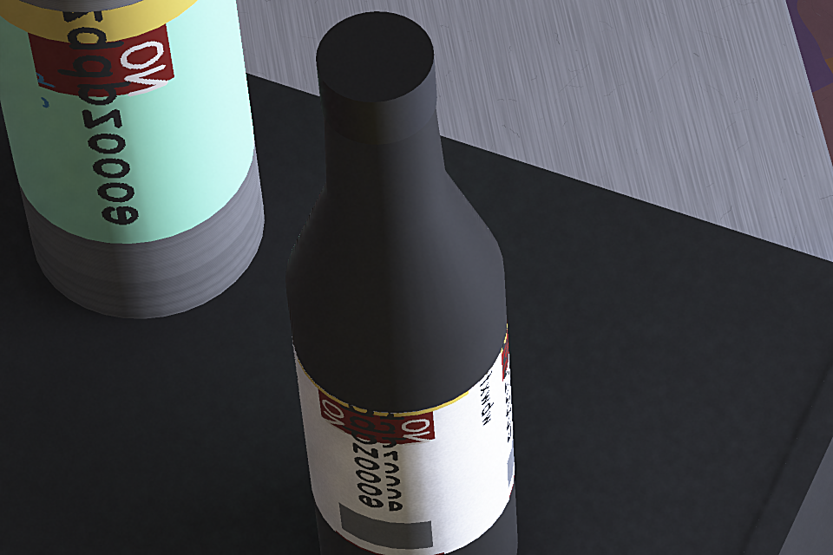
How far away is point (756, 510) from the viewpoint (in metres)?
1.107

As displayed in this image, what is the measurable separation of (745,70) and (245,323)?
2.592 ft

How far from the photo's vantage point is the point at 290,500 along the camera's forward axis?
1117 mm

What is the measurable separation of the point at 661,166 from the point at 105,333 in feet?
2.460

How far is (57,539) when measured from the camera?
111.3 cm

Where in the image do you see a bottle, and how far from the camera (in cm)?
(399, 317), 96.8 cm

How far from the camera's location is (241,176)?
3.737 ft

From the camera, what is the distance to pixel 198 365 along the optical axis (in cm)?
114.9

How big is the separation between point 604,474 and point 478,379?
0.129 m

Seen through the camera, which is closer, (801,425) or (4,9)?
(4,9)

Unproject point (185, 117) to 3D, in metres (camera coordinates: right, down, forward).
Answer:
(-0.069, -0.048, 1.091)

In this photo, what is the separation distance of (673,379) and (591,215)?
7.0cm

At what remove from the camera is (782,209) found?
1849 mm

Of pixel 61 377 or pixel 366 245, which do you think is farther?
pixel 61 377

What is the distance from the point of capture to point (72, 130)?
1087mm

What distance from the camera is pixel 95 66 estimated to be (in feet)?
3.478

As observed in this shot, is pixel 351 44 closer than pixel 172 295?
Yes

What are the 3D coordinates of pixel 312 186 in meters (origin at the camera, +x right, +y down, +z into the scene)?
(-0.034, -0.030, 1.190)
